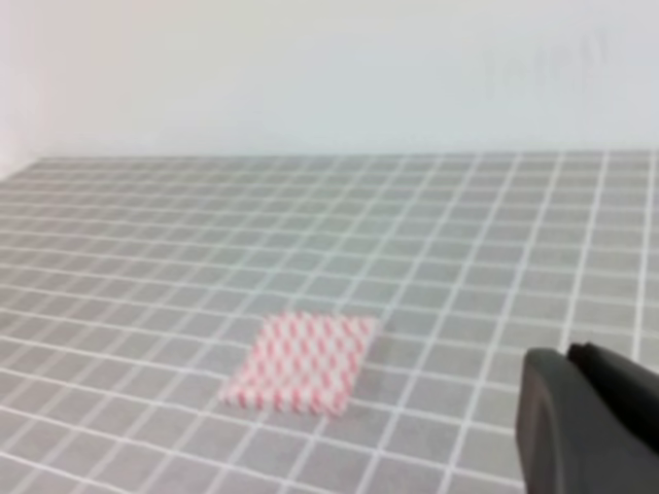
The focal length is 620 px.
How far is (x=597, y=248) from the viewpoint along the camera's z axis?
55.8 cm

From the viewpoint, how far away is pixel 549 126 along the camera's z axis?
0.734 metres

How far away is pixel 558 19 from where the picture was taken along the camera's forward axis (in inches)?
26.06

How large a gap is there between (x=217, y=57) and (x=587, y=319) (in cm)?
59.4

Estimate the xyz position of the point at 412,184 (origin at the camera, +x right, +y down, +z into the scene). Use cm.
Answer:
(11.2, -9.6, 74.3)

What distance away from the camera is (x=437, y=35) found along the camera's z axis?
71.8 centimetres

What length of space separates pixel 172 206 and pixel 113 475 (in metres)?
0.456

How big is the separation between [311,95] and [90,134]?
408mm

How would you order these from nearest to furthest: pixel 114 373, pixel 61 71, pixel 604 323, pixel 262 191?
pixel 604 323 < pixel 114 373 < pixel 262 191 < pixel 61 71

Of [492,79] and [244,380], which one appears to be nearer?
[244,380]

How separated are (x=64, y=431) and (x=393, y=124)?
21.06 inches

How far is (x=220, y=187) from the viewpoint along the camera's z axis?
847 mm

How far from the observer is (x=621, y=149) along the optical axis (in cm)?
71.5

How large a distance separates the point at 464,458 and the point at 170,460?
0.650 ft

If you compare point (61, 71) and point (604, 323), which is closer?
point (604, 323)

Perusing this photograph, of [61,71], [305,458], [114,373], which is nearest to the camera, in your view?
[305,458]

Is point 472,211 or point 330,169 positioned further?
point 330,169

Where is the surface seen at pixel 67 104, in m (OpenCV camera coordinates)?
(-0.399, -0.257, 1.007)

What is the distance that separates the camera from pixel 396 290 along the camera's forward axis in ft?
1.838

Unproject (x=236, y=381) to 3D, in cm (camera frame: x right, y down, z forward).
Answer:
(-6.4, 9.0, 49.0)

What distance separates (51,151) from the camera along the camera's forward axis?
1.074 meters

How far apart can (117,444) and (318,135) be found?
526 mm

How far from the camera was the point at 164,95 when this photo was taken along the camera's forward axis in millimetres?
919
